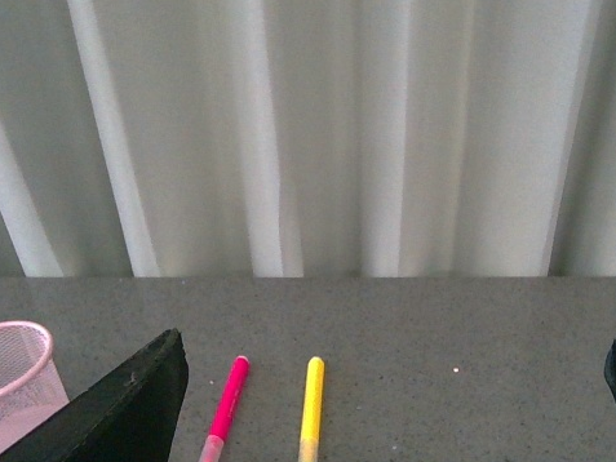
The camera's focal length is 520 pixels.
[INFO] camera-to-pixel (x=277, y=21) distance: 20.1 inches
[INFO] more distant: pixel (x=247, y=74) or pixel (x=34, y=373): pixel (x=247, y=74)
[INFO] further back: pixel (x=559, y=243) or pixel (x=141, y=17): pixel (x=559, y=243)
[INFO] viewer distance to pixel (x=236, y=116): 22.9 inches
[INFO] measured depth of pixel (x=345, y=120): 23.4 inches
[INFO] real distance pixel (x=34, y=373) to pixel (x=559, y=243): 23.7 inches
